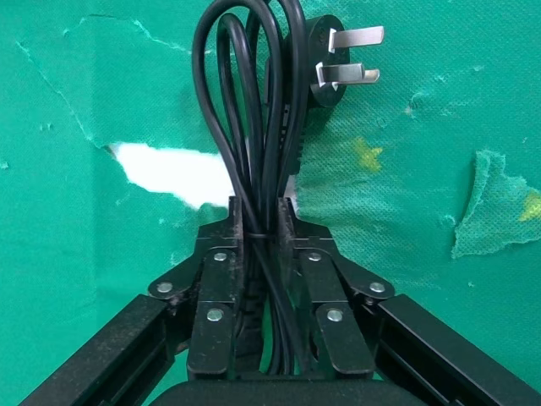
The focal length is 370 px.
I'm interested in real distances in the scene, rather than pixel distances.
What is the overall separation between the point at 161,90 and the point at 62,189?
0.311 ft

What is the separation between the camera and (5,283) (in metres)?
0.25

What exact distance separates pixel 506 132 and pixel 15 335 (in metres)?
0.34

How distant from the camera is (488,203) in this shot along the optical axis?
0.19 m

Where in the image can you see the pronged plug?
(333,57)

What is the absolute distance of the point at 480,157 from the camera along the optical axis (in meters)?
0.19

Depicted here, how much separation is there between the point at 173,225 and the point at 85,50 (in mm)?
121

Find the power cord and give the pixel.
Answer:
[257,118]

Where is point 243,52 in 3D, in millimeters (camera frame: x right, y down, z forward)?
(-12, -62, 151)

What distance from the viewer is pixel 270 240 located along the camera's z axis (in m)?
0.16

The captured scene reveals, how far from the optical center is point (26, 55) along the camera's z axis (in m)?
0.23

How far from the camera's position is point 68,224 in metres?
0.23

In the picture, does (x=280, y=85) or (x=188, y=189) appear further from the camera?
(x=188, y=189)

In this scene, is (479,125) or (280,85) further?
(479,125)

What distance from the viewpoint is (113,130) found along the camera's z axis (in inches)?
8.70

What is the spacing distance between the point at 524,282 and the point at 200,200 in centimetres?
17.3

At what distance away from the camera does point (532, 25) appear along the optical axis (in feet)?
0.58

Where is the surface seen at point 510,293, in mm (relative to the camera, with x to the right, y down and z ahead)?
(119, 46, 193)
